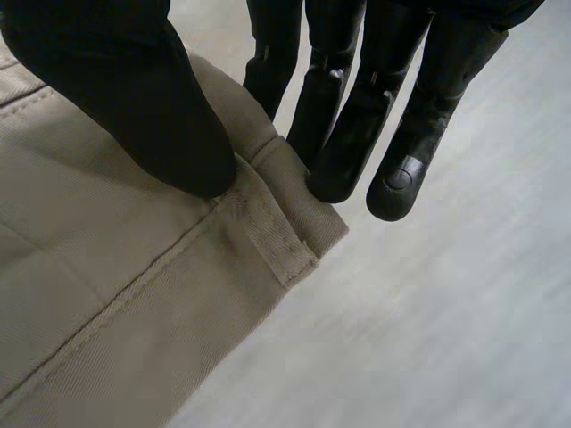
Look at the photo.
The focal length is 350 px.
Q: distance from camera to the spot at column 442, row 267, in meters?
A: 0.583 m
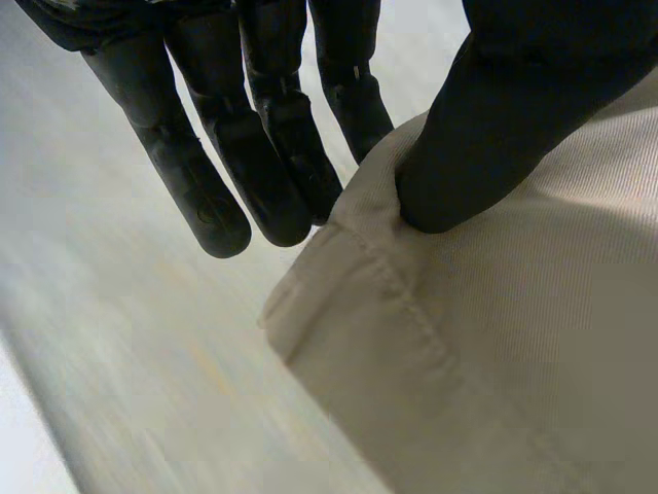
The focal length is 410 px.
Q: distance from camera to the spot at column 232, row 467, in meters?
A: 0.513 m
